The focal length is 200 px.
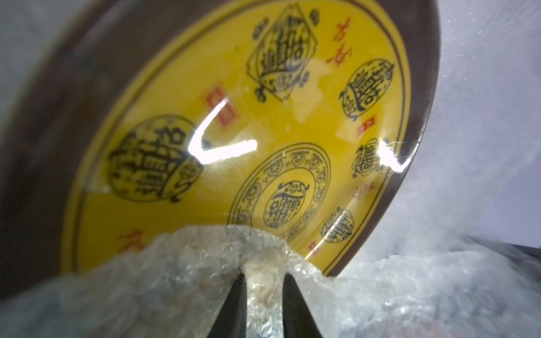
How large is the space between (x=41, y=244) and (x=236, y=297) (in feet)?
0.192

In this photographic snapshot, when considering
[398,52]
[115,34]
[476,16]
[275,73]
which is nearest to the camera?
[115,34]

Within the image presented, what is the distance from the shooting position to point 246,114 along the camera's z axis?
6.1 centimetres

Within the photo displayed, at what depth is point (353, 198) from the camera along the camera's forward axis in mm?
123

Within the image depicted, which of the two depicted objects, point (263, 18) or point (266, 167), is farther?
point (266, 167)

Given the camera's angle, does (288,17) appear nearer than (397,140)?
Yes

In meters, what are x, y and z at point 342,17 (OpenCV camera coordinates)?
(0.023, -0.045, 0.065)

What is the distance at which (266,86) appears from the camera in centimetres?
6.1

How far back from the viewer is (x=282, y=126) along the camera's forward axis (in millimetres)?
71

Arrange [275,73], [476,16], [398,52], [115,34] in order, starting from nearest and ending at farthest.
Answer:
[115,34], [275,73], [398,52], [476,16]

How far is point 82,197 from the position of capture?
0.046 m

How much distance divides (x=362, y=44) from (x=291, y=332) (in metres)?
0.096

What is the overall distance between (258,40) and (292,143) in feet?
0.114

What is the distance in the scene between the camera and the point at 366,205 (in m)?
0.137

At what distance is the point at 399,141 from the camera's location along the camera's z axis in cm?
12.3

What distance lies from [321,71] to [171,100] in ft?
0.161

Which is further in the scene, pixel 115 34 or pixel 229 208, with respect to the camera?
pixel 229 208

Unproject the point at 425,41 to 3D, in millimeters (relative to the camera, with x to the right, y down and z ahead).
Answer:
(71, -54, 93)

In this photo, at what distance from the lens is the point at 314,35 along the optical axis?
0.062 m

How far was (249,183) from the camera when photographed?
0.072m

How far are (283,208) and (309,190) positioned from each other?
1.5 cm

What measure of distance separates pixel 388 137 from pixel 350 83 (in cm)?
5.1

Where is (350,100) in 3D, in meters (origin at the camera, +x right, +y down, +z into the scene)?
(0.033, -0.027, 0.084)
